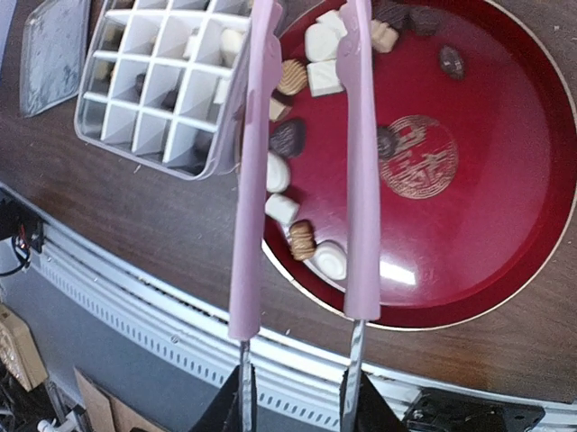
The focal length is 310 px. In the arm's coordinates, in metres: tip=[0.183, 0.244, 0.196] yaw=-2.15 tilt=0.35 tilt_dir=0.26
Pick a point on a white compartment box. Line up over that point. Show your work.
White compartment box: pixel (149, 107)
Where the gripper would land: (350, 237)
Gap right in the image ≈ -0.170 m
Gap up in the image ≈ 0.122 m
Image right, in the arm's axes = (cos(yaw), sin(yaw)) = (cos(-2.15), sin(-2.15)) = (-0.547, -0.837)
Image up, in the arm's axes = (-sin(yaw), cos(yaw)) = (0.837, -0.547)
Move = gap right × image right + gap up × image up = -0.170 × (-0.547, -0.837) + 0.122 × (0.837, -0.547) = (0.195, 0.076) m
Goal = tip + move = (0.183, 0.244) + (0.195, 0.076) = (0.378, 0.320) m
Distance to move = √(0.195² + 0.076²) = 0.209 m
Lined up before moving (within 0.02 m)? 0.209 ≥ 0.02, so no
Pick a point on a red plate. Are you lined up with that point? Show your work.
Red plate: pixel (478, 184)
Where the gripper would land: (350, 237)
Gap right in the image ≈ 0.113 m
Gap up in the image ≈ 0.051 m
Image right, in the arm's axes = (cos(yaw), sin(yaw)) = (cos(-2.15), sin(-2.15)) = (-0.547, -0.837)
Image up, in the arm's axes = (-sin(yaw), cos(yaw)) = (0.837, -0.547)
Move = gap right × image right + gap up × image up = 0.113 × (-0.547, -0.837) + 0.051 × (0.837, -0.547) = (-0.019, -0.122) m
Goal = tip + move = (0.183, 0.244) + (-0.019, -0.122) = (0.164, 0.122) m
Distance to move = √((-0.019)² + (-0.122)²) = 0.123 m
Lined up (within 0.02 m)? 0.123 ≥ 0.02, so no
